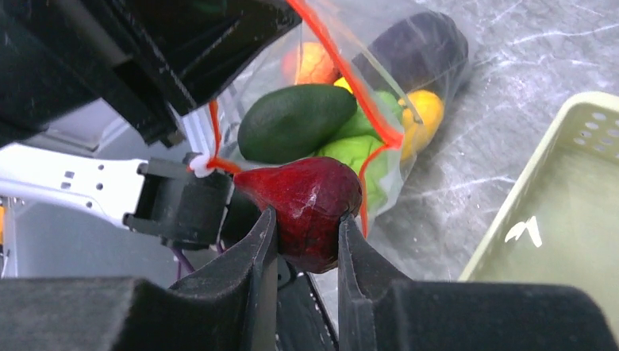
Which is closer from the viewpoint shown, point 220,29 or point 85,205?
point 220,29

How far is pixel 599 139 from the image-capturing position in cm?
25.9

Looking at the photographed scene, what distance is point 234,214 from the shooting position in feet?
1.232

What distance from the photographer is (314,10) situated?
0.170 m

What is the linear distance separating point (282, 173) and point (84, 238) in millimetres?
552

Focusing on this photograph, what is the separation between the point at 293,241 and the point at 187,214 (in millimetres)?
200

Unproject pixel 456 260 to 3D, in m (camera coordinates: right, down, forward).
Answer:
(0.140, 0.080, 0.320)

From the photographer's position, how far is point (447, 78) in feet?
1.124

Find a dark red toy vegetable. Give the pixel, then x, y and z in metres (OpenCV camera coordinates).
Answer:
(308, 206), at (0.000, 0.012, 0.132)

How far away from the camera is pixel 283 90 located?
0.876 feet

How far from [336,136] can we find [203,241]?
152 millimetres

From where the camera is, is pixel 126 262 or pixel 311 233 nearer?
pixel 311 233

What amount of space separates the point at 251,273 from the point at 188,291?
0.044 meters

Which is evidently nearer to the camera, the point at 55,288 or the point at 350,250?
the point at 55,288

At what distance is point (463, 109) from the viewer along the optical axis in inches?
13.86

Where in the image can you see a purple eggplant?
(419, 47)

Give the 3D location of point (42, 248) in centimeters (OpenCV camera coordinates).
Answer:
(-45.8, 12.6, 60.7)

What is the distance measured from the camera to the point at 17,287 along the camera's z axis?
34 millimetres

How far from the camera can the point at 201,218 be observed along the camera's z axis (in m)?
0.310
